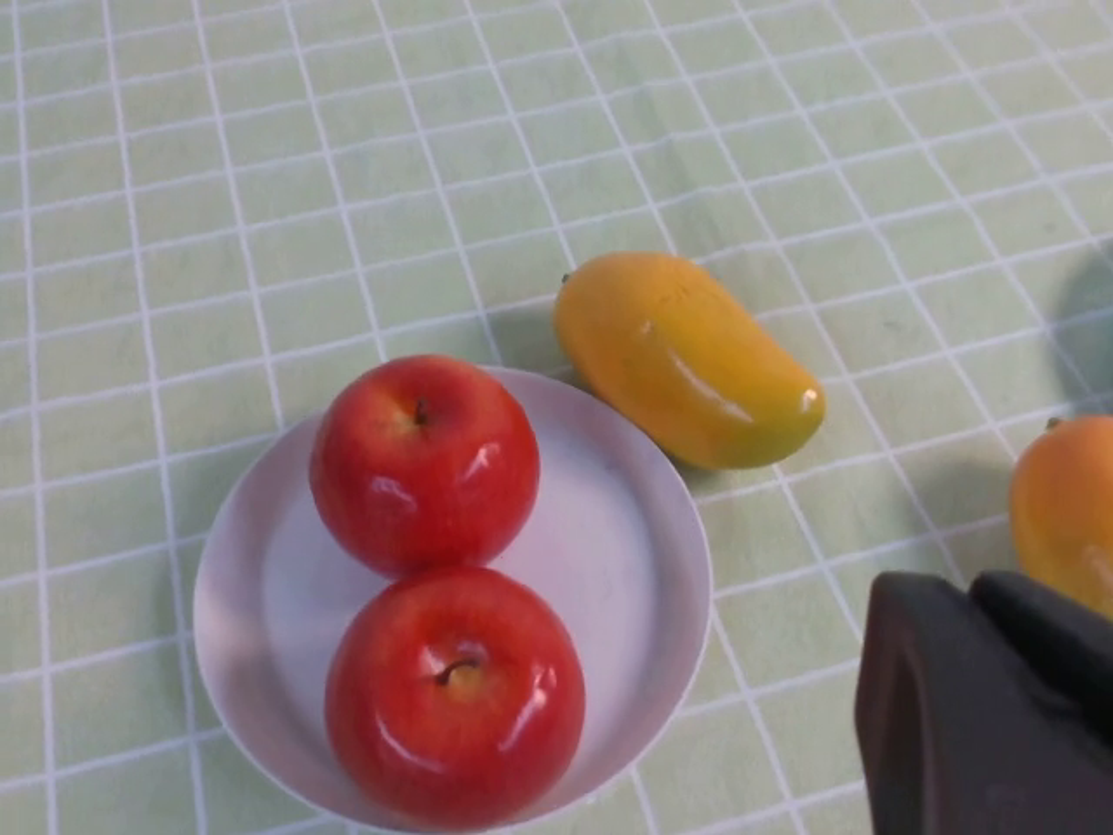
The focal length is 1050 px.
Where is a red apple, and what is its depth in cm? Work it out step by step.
Location: (426, 460)
Edges: (309, 480), (536, 447)
Apparent size = √((536 − 309)² + (480 − 447)²) = 229 px
Real size ≈ 7.7 cm
Depth = focal length × real size / apparent size = 1050 × 7.7 / 229 = 35.3 cm
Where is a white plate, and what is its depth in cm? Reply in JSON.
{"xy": [613, 543], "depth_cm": 39.8}
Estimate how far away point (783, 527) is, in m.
0.403
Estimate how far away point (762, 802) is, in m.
0.349
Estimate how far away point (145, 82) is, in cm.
54.4
